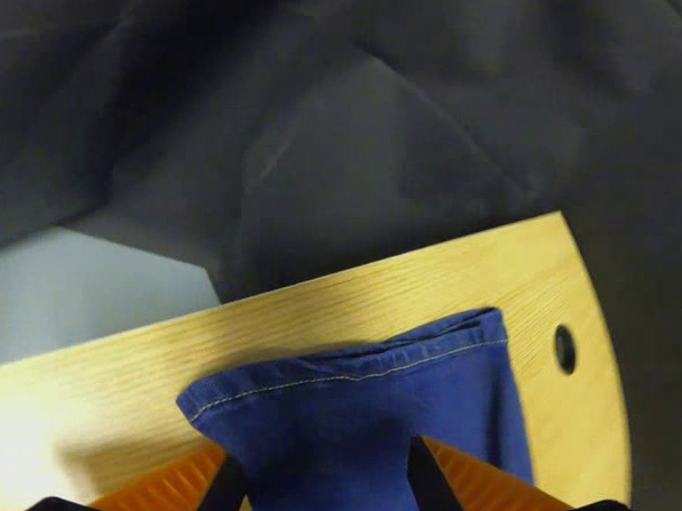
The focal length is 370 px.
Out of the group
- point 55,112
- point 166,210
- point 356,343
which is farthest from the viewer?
point 166,210

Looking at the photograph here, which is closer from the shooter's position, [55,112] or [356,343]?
[356,343]

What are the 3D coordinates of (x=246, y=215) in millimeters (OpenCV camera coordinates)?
(-182, -90, 685)

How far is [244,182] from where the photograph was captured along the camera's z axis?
0.628m

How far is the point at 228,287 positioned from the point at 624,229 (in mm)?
814

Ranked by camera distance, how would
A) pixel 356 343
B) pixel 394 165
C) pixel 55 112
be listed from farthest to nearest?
1. pixel 394 165
2. pixel 55 112
3. pixel 356 343

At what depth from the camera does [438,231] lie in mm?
559

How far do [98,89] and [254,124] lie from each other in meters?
0.253

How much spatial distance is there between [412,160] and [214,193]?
379mm

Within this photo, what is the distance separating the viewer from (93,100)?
0.323 metres

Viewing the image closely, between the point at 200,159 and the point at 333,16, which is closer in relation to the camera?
the point at 333,16

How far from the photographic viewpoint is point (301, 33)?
36.2 cm

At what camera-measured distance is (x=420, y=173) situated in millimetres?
509

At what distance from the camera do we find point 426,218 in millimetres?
553

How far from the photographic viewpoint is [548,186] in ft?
1.298

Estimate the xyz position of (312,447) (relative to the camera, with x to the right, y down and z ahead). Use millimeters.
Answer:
(-14, 108, 156)

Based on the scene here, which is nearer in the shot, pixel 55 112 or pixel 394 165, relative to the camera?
pixel 55 112

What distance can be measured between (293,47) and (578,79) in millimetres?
336

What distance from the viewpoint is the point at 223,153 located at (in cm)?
56.9

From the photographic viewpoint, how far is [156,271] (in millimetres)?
829

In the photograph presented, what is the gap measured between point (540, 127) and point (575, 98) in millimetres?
66

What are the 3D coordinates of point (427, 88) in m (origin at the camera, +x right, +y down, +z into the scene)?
(0.113, -0.251, 0.422)

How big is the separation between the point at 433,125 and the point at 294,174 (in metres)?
0.238
